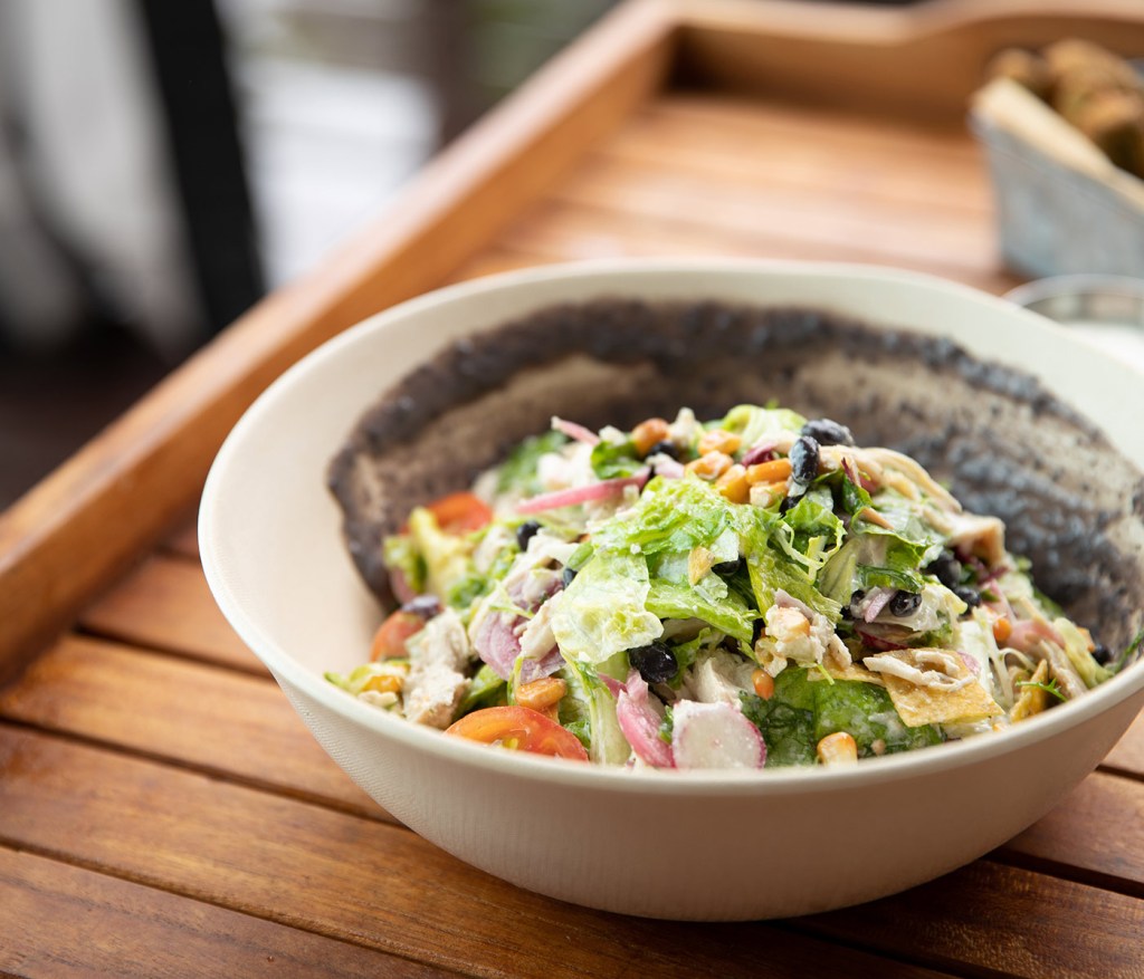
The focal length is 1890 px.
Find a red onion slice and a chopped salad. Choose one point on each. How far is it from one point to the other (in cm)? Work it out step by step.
Red onion slice: at (641, 725), depth ≈ 39.7 cm
Chopped salad: at (716, 605), depth ≈ 40.6 cm
Offset in the image plane ≈ 2.9 cm
Depth offset = 40.6 - 39.7 = 0.9 cm
Total distance = √(offset in the image plane² + depth offset²) = √(2.9² + 0.9²) = 3.0 cm
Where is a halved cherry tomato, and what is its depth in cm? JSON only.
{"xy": [520, 732], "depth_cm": 41.0}
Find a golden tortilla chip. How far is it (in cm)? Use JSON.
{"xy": [940, 699], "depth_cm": 40.0}
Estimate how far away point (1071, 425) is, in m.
0.48
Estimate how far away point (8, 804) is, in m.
0.45
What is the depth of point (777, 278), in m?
0.52
